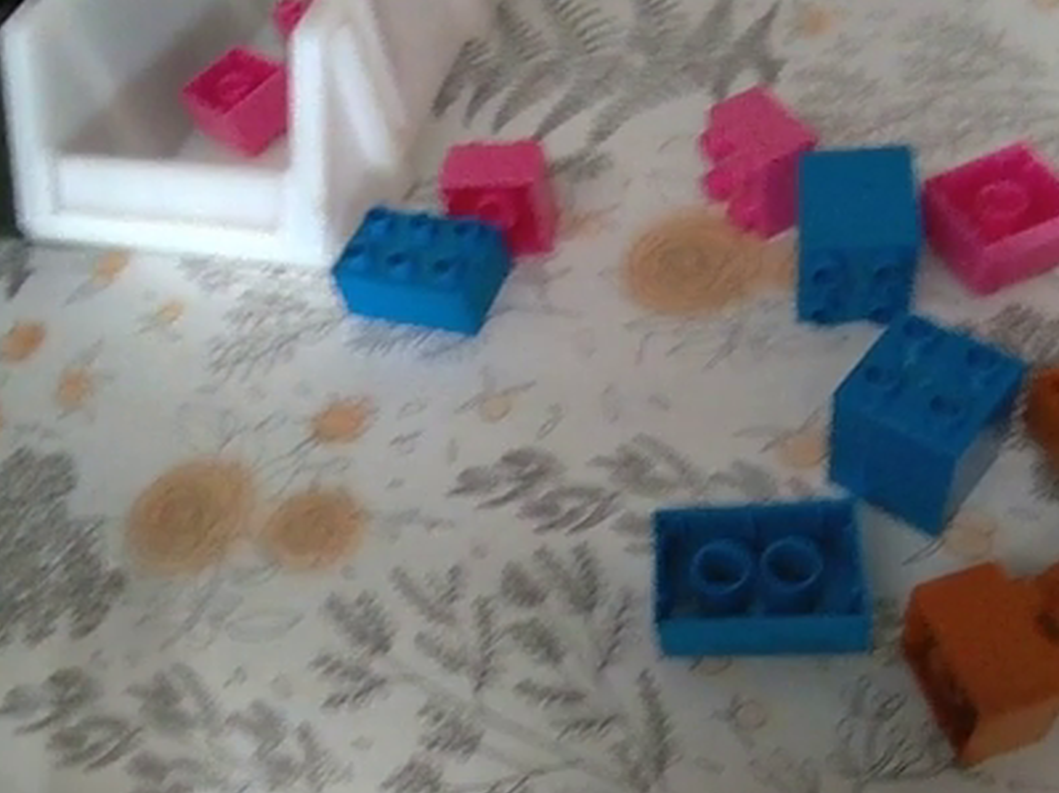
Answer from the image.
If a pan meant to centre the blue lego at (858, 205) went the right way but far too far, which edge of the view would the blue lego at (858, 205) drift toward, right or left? Left
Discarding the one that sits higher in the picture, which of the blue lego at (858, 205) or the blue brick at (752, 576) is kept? The blue brick
